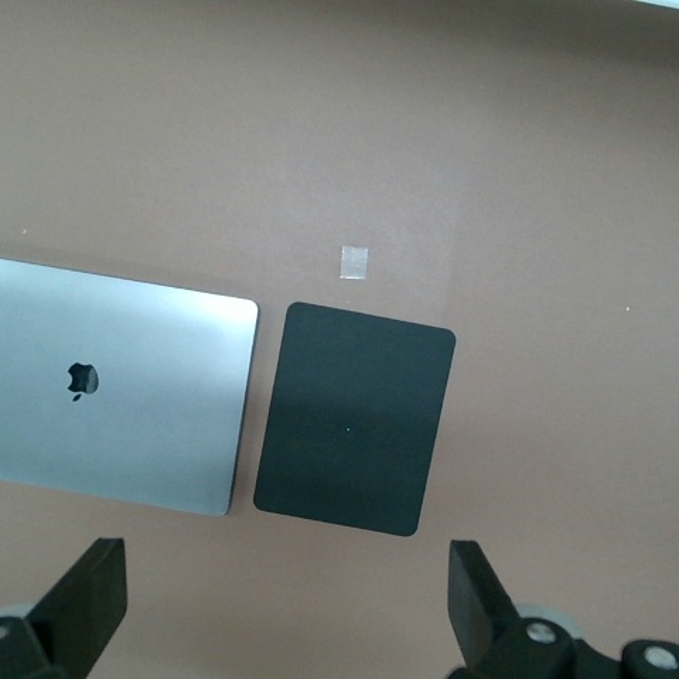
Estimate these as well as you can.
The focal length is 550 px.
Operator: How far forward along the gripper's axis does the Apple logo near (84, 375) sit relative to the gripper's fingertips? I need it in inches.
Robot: roughly 14.0 inches
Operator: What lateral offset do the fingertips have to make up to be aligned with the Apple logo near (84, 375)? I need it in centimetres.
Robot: left by 21.6 centimetres
